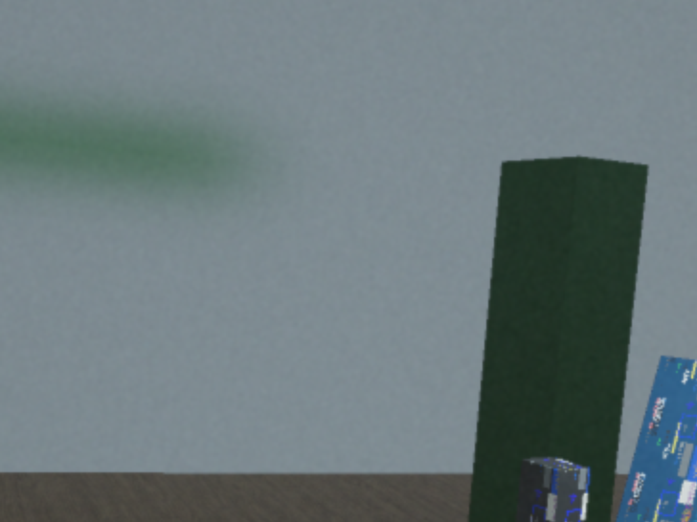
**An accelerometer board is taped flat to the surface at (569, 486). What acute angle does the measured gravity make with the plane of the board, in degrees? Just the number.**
0

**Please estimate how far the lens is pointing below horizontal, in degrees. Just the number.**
1

